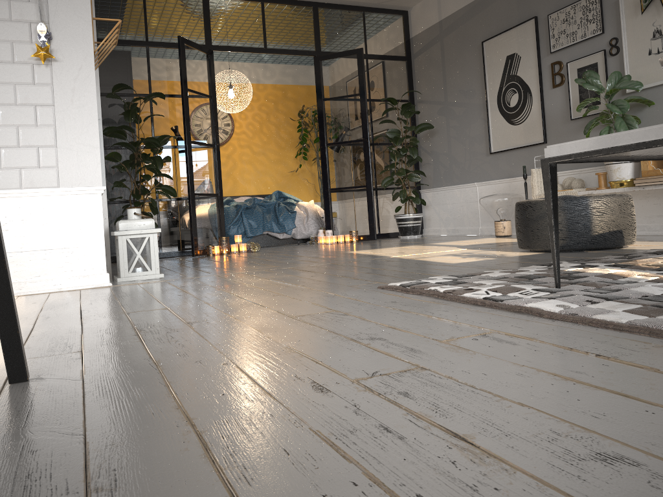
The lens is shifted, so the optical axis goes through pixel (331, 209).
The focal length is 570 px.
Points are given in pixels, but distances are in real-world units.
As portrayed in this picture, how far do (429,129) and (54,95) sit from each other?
4489mm

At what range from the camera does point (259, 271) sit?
12.1 ft

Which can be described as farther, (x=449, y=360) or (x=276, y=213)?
(x=276, y=213)

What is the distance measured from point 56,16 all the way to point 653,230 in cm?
452

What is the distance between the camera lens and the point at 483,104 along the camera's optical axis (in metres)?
6.35

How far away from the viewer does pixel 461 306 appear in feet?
6.05

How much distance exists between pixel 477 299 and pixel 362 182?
5070 mm

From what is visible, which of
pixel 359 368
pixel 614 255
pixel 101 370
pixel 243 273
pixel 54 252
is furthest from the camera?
pixel 243 273

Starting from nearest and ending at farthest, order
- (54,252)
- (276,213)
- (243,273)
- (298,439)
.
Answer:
(298,439) < (54,252) < (243,273) < (276,213)

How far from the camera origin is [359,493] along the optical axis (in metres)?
0.65

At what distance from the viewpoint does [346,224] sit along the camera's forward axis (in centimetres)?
696

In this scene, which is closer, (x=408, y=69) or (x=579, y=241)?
(x=579, y=241)

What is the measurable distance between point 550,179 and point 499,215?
3.89 metres

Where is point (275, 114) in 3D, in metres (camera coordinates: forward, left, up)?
(9.64, 0.94, 1.59)

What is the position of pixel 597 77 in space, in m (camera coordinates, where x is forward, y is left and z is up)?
(4.49, -2.09, 1.04)

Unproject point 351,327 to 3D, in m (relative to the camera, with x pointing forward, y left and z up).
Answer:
(1.62, -0.06, -0.34)

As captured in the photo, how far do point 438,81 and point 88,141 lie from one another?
15.7 ft

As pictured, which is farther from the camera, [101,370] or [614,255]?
[614,255]

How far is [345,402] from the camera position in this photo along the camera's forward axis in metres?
0.98

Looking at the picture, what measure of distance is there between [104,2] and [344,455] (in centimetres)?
640

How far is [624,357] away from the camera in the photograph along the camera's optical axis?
44.0 inches

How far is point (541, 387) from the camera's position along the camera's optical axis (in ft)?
3.22

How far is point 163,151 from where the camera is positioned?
629 centimetres
